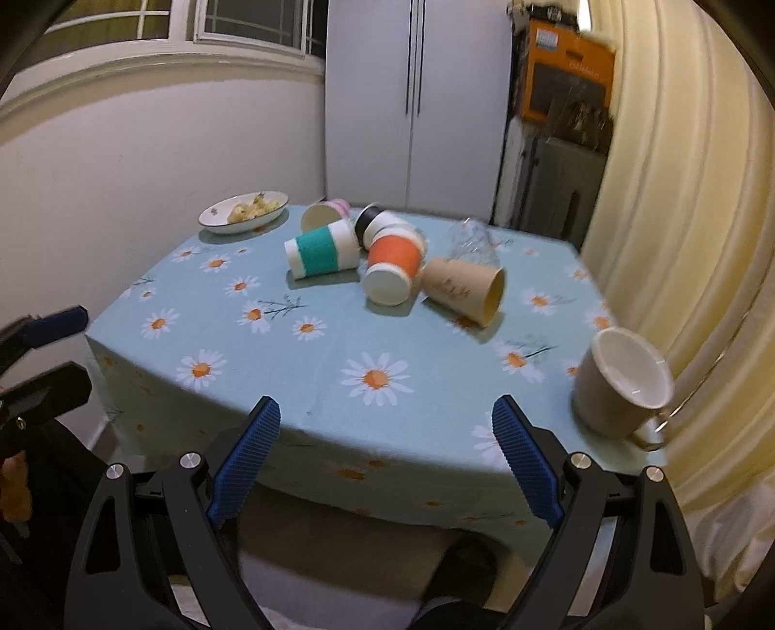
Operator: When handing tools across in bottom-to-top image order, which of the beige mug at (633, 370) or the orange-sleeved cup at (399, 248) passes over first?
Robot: The beige mug
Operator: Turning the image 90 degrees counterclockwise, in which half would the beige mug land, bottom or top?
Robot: Top
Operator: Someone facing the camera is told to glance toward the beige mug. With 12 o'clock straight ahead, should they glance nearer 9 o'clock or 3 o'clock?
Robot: 9 o'clock
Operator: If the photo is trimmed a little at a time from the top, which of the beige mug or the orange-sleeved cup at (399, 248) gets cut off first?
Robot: The orange-sleeved cup
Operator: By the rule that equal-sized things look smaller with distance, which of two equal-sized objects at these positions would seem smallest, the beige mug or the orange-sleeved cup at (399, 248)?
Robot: The orange-sleeved cup
